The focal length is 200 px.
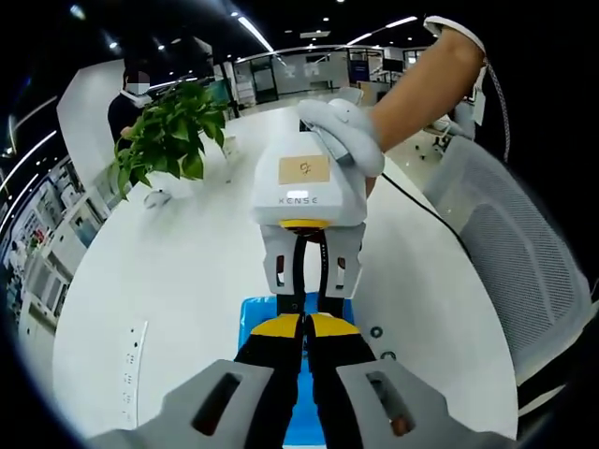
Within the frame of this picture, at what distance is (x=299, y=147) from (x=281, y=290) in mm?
117

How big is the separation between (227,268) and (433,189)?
450mm

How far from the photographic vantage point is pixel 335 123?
9.3cm

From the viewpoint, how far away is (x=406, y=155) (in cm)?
210.6

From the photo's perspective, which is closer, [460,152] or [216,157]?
[460,152]

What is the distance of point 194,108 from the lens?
1.264 feet

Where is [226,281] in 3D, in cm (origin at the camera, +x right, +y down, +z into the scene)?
(-12.7, 9.1, 29.7)

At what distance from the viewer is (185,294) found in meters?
0.281

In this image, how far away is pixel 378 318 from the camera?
8.75 inches

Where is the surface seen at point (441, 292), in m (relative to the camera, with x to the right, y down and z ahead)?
(0.201, 0.098, 0.226)

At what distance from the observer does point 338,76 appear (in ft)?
15.432

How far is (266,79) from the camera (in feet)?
15.952

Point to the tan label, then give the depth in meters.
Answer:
(304, 168), 0.095 meters

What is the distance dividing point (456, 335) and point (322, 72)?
657.3 centimetres

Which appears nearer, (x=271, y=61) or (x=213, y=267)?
(x=213, y=267)

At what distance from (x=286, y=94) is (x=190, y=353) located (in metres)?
6.617

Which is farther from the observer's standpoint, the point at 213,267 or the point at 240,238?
the point at 240,238

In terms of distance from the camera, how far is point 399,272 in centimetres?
26.5
